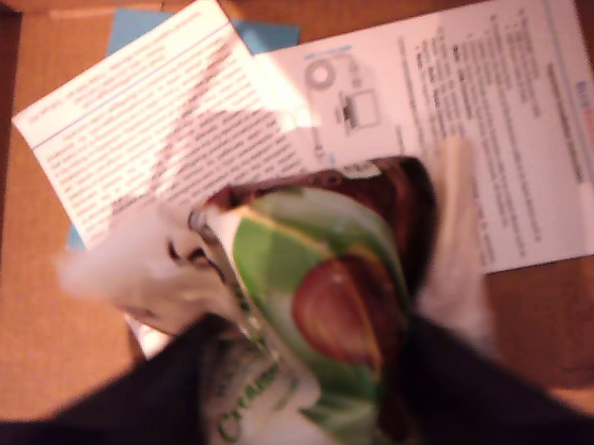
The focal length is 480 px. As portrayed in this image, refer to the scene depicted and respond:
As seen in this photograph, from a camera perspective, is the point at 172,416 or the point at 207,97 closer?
the point at 172,416

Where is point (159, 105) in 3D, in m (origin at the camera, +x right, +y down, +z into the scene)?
(-0.043, -0.037, 0.150)

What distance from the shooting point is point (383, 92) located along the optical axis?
14.6cm

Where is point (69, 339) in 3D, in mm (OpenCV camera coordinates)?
(-67, 35, 143)

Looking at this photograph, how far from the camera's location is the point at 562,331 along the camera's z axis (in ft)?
0.443

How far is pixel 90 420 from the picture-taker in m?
0.079

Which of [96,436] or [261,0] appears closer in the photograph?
[96,436]

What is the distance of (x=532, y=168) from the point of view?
14.1cm

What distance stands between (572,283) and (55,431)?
5.17 inches

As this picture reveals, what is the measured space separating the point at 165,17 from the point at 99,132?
42mm

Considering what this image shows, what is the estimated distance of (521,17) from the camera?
146 mm

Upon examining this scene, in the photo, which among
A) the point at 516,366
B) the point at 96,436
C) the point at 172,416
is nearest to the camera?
the point at 96,436

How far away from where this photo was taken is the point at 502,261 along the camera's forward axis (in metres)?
0.138

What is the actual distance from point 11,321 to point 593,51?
191 millimetres

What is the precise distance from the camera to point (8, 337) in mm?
145

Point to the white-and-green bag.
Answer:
[316,314]

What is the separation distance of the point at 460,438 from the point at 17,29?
0.173 m

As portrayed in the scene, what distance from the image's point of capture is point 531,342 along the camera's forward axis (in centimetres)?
13.5
